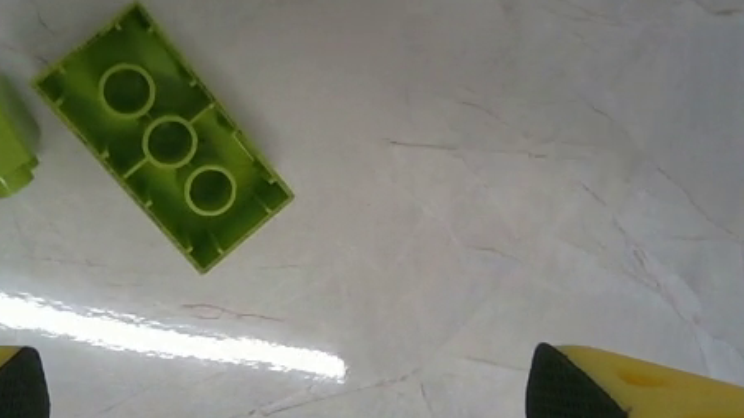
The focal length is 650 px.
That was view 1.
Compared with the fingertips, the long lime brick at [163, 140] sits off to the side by 0.03 metres left.
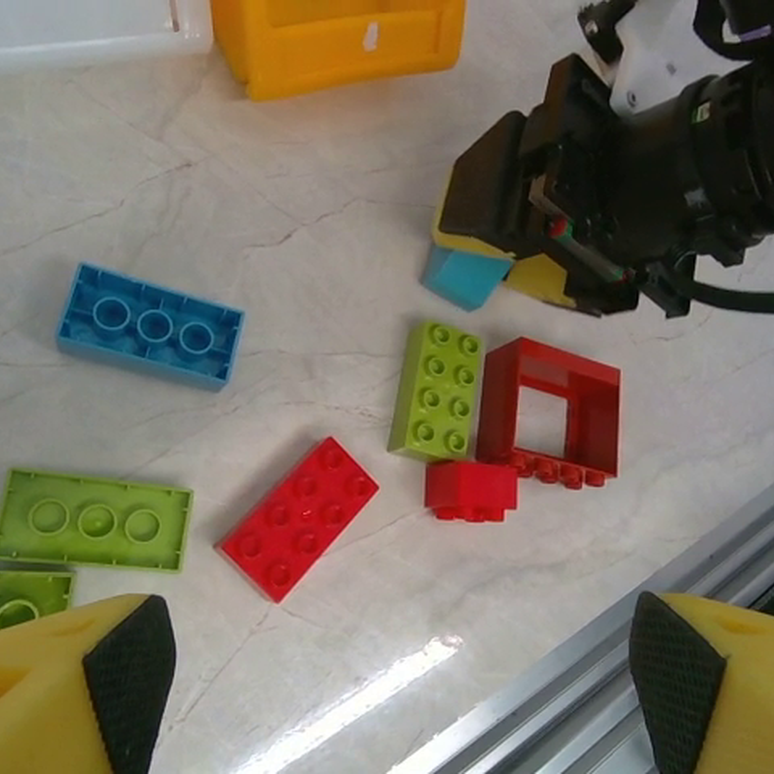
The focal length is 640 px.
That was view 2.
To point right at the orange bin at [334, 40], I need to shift 0.03 metres left and 0.09 metres up.
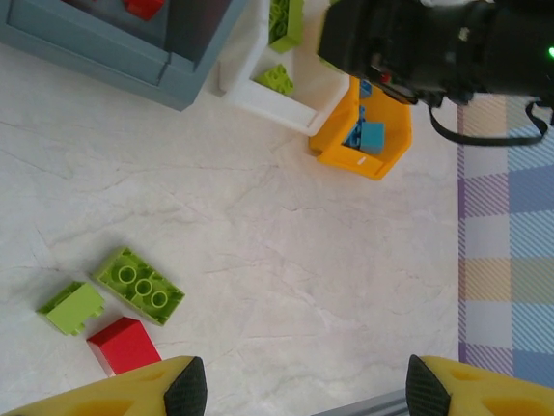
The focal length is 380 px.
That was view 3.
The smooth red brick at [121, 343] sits 0.22 metres from the gripper's fingertips.
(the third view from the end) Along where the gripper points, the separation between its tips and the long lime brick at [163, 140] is 0.07 metres.
